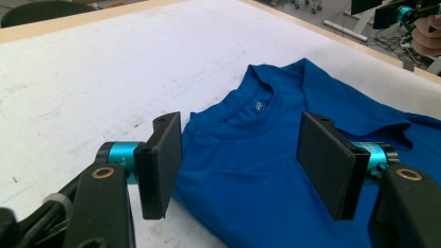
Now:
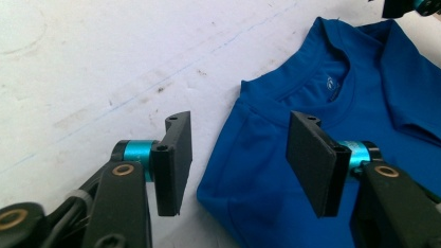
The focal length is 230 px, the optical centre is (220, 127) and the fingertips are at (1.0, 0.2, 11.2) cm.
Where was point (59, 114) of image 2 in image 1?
[72, 146]
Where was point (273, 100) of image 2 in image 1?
[215, 122]
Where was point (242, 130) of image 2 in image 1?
[190, 142]
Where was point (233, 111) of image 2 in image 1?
[183, 131]
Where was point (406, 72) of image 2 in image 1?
[324, 91]
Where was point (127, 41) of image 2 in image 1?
[114, 100]
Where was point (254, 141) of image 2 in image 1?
[199, 149]
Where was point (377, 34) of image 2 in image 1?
[298, 69]
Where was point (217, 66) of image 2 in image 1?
[176, 106]
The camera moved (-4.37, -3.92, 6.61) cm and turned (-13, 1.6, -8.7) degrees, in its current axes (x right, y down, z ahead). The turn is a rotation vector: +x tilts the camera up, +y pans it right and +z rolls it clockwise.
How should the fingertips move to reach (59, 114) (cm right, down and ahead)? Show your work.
Same point in image 1: (72, 146)
Lens distortion: small
Corrected for the turn = (72, 146) rotated by (13, -1.6, 8.7) degrees = (63, 69)
Disparity in y = 69 - 114 = -45 px
Pixels from centre = 69 - 127 = -58 px
Depth = (focal length * move down - pixels from centre * move ahead) / disparity = (230 * (-3.92) - (-58) * 6.61) / (-45) = (-901.6 - (-383.38)) / (-45) = -518.22 / (-45) = 11.5 cm
Right of the camera = (x - centre x) * depth / focal length = (59 - 220) * 11.5 / 230 = -8.1 cm
Down from the camera = (y - centre y) * depth / focal length = (114 - 127) * 11.5 / 230 = -0.7 cm
Offset = (right, down, depth) - fingertips = (-8.1, -0.7, 11.5) - (1.0, 0.2, 11.2) = (-9.1, -0.9, 0.3) cm
Would the fingertips close on that exact spot? no
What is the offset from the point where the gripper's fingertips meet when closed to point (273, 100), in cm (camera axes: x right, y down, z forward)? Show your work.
Same point in image 1: (215, 122)
Lens distortion: small
Corrected for the turn = (215, 122) rotated by (13, -1.6, 8.7) degrees = (213, 68)
Disparity in x = 213 - 273 = -60 px
Pixels from centre = 213 - 220 = -7 px
Depth = (focal length * move right - pixels from centre * move ahead) / disparity = (230 * (-4.37) - (-7) * 6.61) / (-60) = (-1005.1 - (-46.27)) / (-60) = -958.83 / (-60) = 16.0 cm
Right of the camera = (x - centre x) * depth / focal length = (273 - 220) * 16.0 / 230 = 3.7 cm
Down from the camera = (y - centre y) * depth / focal length = (100 - 127) * 16.0 / 230 = -1.9 cm
Offset = (right, down, depth) - fingertips = (3.7, -1.9, 16.0) - (1.0, 0.2, 11.2) = (2.7, -2.1, 4.8) cm
Would the fingertips close on that exact spot? no
